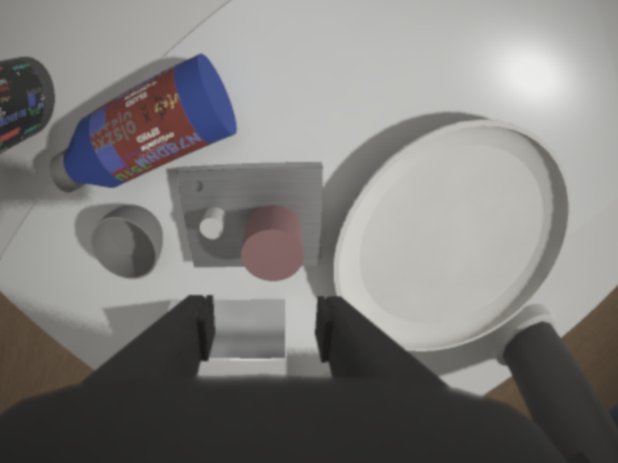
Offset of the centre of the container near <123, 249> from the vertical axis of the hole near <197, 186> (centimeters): 7.5
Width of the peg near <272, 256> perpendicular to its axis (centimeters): 4.2
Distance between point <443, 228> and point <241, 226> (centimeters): 16.3
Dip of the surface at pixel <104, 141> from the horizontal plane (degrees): 13
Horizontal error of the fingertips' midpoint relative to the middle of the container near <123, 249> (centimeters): 12.9
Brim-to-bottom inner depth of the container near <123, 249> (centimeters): 2.5
